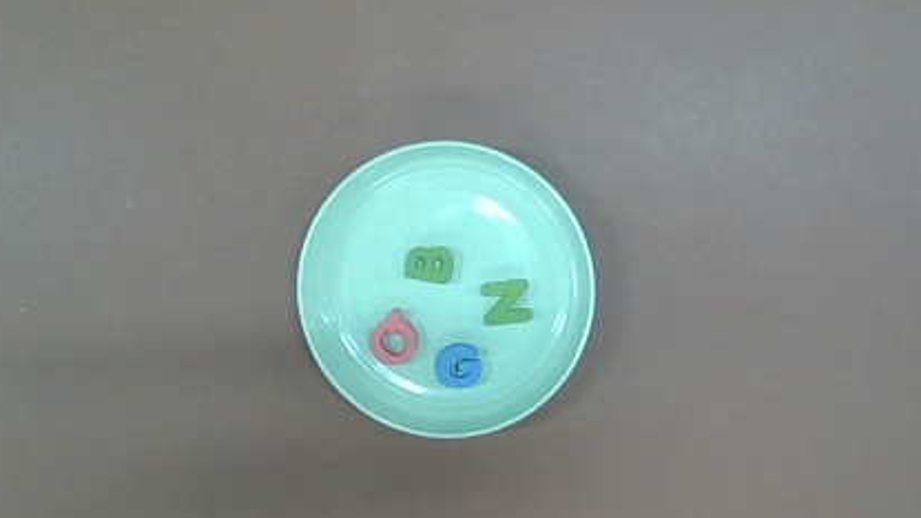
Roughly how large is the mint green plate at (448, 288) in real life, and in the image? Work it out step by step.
Actual span ~ 19.7 cm
Opposite edges: (297, 289), (594, 289)
Span in pixels = 594 - 297 = 297 px
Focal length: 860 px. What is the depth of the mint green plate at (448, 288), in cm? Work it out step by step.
Distance from the camera = focal length * actual span / span in pixels = 860 * 19.7 / 297 = 57.0 cm
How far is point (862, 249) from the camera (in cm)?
58.5
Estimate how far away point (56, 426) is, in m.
0.615
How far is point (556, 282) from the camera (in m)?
0.588
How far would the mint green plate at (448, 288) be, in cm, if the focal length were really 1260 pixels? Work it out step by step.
Distance from the camera = focal length * actual span / span in pixels = 1260 * 19.7 / 297 = 83.6 cm
